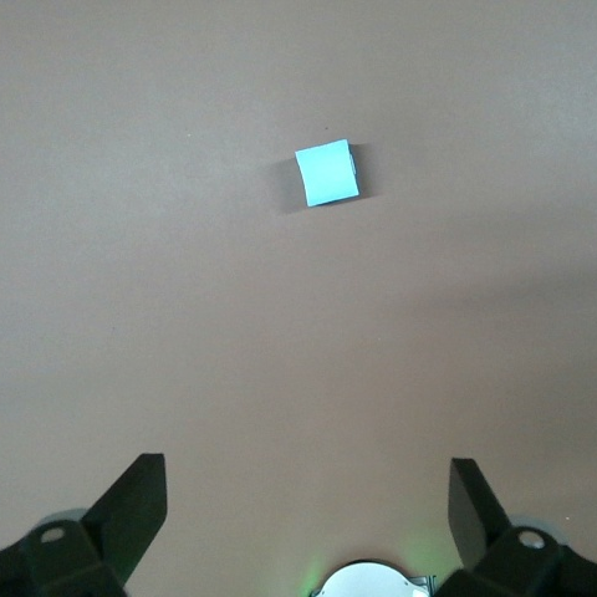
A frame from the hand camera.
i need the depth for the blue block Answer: Estimated at 533 millimetres.
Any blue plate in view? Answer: No.
